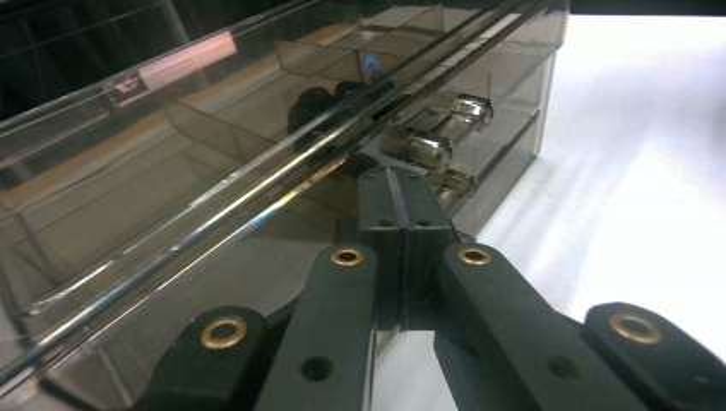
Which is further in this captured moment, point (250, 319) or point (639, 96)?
point (639, 96)

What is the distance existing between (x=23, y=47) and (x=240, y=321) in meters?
1.943

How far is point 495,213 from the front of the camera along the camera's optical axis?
0.207m

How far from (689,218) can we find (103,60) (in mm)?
2172

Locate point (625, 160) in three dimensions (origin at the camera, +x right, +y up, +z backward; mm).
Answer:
(160, 28, -225)

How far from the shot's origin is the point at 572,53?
0.349m

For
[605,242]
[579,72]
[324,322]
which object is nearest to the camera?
[324,322]

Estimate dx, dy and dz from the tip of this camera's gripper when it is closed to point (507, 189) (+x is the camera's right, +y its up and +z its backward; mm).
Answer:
(74, 17, -102)

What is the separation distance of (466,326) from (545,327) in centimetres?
1.2

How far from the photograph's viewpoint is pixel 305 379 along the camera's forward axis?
0.048 meters

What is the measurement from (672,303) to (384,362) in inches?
4.80

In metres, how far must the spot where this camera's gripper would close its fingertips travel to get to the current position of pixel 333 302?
0.054

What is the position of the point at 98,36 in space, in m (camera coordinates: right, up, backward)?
(-1.215, 0.776, -1.691)

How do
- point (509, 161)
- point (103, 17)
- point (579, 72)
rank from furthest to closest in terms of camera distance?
point (103, 17) → point (579, 72) → point (509, 161)

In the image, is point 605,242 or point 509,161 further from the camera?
point 509,161

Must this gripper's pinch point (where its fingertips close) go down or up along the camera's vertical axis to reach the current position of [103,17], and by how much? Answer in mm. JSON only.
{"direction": "up", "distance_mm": 855}

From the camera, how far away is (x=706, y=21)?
0.364 meters

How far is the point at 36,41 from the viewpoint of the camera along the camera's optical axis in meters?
1.441

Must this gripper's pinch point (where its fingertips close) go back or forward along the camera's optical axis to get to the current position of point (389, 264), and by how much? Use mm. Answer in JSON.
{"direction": "back", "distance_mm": 34}

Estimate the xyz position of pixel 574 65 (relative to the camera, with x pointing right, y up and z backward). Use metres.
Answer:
(0.189, 0.125, -0.330)

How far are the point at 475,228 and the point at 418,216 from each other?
0.120m

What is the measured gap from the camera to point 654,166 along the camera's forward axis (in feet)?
0.711

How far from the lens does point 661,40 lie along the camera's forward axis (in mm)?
346

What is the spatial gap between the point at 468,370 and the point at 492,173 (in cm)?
14.8

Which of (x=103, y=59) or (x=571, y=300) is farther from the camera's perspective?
(x=103, y=59)

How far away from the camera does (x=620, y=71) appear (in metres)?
0.311

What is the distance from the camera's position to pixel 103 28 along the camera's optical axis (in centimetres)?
167.3
